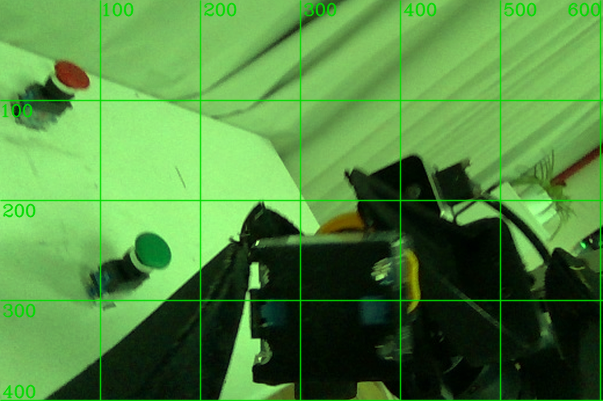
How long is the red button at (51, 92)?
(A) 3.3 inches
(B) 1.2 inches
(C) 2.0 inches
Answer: A
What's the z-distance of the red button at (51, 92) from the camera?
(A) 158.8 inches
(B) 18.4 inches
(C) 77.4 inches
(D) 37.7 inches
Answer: B
